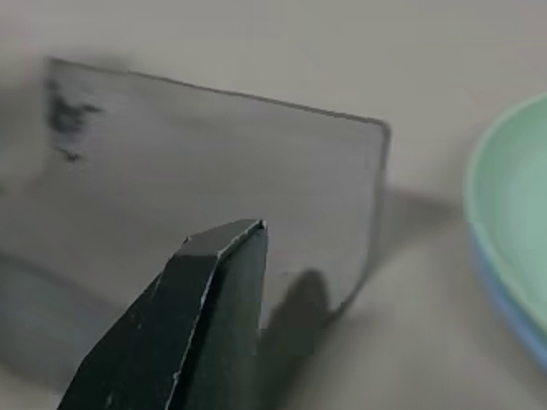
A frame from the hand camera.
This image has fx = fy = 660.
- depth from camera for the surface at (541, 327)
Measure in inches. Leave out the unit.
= 6.1
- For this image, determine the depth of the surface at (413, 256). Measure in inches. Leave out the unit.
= 8.3
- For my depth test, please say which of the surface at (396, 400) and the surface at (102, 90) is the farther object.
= surface at (102, 90)
